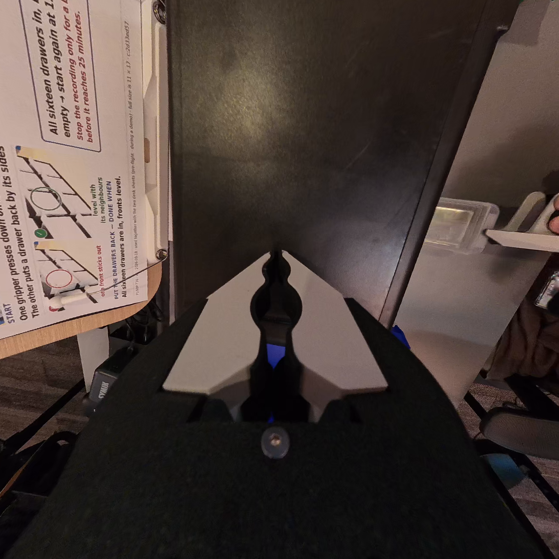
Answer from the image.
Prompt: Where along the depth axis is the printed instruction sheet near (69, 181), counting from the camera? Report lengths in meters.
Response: Close to 0.179 m.

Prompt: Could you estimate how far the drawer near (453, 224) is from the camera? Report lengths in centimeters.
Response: Around 27.8 cm.

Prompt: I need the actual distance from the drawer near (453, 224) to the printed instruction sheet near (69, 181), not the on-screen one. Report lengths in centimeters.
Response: I'd say 38.0 cm.

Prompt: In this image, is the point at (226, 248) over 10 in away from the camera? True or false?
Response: false

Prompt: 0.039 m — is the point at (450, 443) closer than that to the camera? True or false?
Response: false

